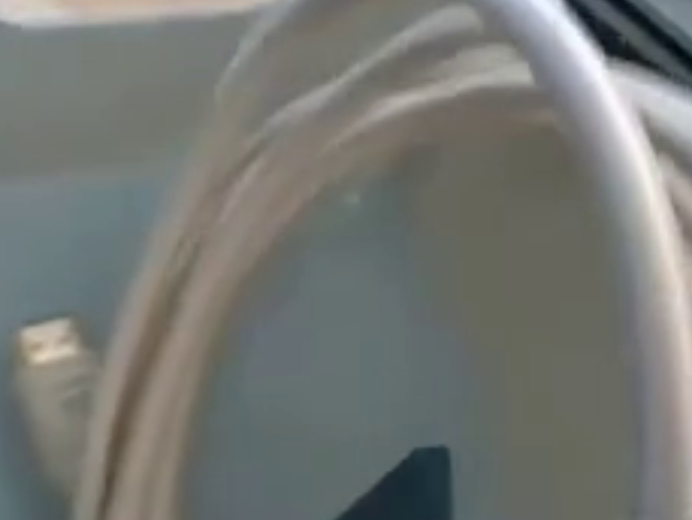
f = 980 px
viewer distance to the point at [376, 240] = 0.235 metres
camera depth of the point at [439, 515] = 0.087 metres
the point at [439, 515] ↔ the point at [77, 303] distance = 0.145 metres
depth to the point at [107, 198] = 0.229 metres
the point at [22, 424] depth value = 0.201 metres
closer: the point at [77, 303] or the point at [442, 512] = The point at [442, 512]
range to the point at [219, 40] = 0.203 metres
